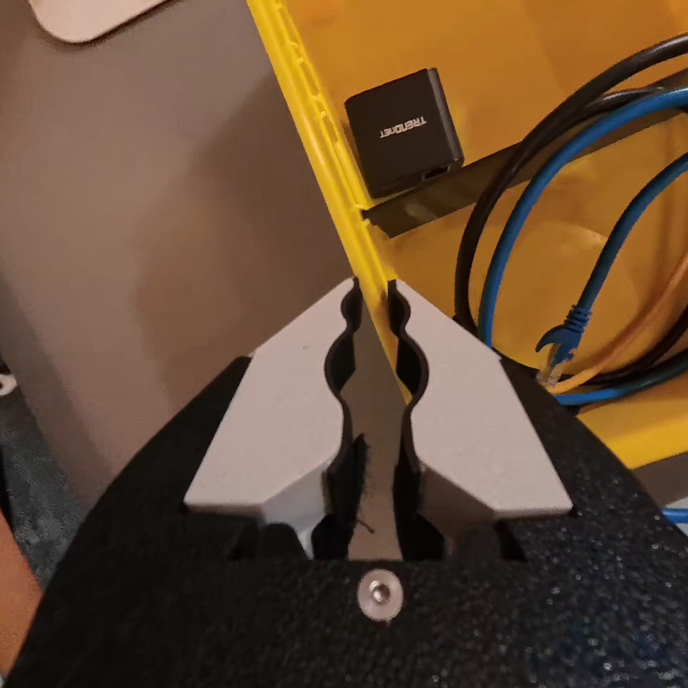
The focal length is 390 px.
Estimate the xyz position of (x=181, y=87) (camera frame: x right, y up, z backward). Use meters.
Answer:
(-0.098, 0.158, -0.240)

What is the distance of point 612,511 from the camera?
0.198 ft

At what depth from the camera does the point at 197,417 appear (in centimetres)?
8.2

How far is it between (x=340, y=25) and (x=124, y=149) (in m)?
0.15

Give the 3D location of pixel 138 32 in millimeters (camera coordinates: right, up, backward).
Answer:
(-124, 192, -241)

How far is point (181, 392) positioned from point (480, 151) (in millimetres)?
233

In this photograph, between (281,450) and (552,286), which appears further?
(552,286)

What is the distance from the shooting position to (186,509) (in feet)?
0.22

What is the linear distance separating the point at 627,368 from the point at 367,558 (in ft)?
0.62

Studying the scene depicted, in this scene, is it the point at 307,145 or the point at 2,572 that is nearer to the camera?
the point at 307,145

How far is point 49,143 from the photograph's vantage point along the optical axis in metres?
0.26

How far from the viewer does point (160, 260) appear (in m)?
0.26

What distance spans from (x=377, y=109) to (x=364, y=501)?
0.23 meters

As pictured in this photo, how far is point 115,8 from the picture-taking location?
0.782 feet

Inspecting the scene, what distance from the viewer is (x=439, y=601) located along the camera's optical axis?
0.163 feet

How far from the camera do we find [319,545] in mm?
247

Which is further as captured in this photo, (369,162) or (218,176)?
(218,176)

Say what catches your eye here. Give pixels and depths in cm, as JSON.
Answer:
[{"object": "yellow bin", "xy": [313, 119], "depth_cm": 13.9}]
